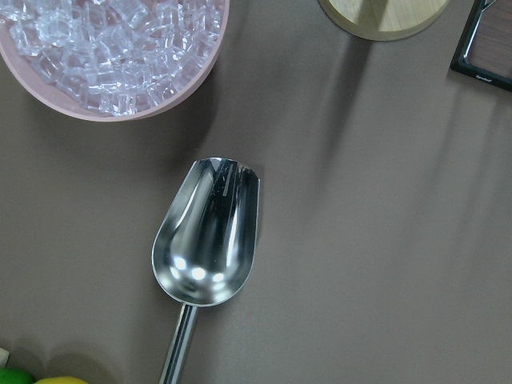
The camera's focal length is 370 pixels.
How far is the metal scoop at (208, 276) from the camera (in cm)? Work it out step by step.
Real span ≈ 9.4 cm
Opposite edges: (152, 251), (239, 291)
Apparent span = √((239 − 152)² + (291 − 251)²) = 96 px
Depth = focal length × real span / apparent span = 370 × 9.4 / 96 = 36.2 cm
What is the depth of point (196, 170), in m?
0.372
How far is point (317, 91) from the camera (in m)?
0.392
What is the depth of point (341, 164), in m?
0.392
